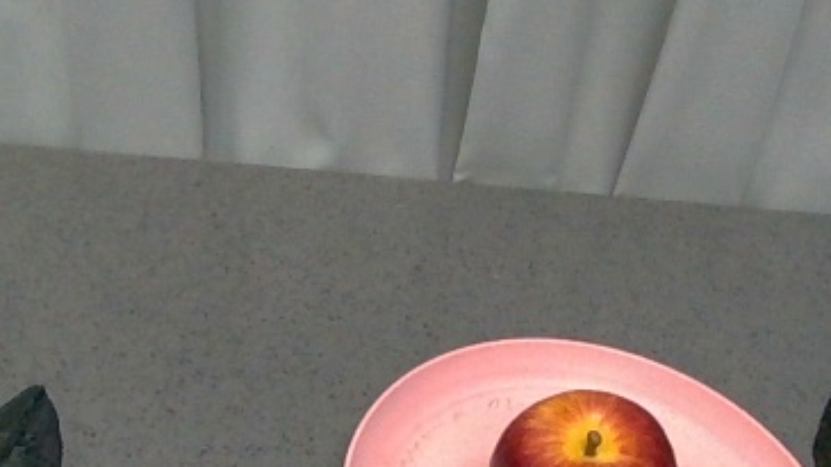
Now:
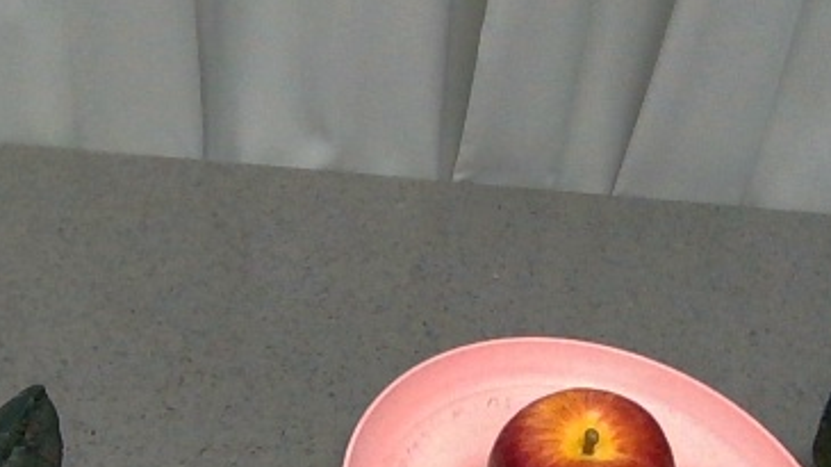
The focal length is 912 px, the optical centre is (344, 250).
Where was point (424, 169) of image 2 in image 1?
[424, 169]
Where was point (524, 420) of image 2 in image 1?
[526, 422]
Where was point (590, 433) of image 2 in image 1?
[593, 435]
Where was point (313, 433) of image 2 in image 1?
[313, 435]
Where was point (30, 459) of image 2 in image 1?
on the gripper
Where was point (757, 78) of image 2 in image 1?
[757, 79]
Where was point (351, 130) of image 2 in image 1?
[351, 131]
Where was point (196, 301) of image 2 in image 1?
[196, 302]
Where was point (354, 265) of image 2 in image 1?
[354, 266]
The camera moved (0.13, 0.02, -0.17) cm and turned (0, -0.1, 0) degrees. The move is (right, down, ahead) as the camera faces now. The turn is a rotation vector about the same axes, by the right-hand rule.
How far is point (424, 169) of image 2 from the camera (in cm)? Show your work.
In image 1: (424, 169)
Lens distortion: small
Without the rotation = (424, 169) rotated by (0, 0.1, 0) degrees = (426, 169)
Disparity in x = 426 - 424 = 2 px, too small to triangulate
Estimated depth ≈ 73.0 cm
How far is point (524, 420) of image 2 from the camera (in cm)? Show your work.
In image 1: (526, 422)
Lens distortion: small
Without the rotation = (526, 422) rotated by (0, 0.1, 0) degrees = (528, 422)
Disparity in x = 528 - 524 = 4 px, too small to triangulate
Estimated depth ≈ 40.0 cm
